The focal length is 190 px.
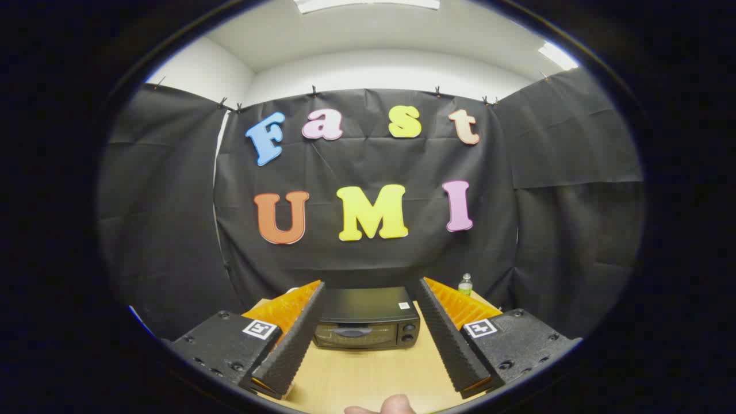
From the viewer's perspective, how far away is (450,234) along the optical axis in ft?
2.994

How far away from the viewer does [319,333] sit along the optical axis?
1.311 ft

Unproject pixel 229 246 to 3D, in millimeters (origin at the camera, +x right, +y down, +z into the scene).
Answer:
(-836, 245, 813)

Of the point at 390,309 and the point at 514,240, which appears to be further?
the point at 514,240

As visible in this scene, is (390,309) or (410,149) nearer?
(390,309)

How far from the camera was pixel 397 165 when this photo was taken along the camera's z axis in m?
0.927

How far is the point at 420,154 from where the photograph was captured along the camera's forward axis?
0.940 m

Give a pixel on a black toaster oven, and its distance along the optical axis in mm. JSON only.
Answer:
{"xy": [368, 326], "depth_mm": 412}

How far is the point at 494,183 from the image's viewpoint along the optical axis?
92.2cm

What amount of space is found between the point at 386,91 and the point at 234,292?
1.742 meters

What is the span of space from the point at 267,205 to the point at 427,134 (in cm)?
99.2

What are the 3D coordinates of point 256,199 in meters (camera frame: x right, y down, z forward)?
(-0.637, -0.061, 0.862)

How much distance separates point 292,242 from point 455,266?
0.886 metres

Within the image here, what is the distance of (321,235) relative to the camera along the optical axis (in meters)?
0.885

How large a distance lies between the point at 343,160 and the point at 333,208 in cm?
28.5

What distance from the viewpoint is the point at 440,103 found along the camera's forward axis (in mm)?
973

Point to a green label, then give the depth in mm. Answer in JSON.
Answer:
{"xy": [465, 284], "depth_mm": 629}

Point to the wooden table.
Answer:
(374, 374)

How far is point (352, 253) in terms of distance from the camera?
888 mm

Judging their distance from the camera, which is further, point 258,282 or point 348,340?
point 258,282
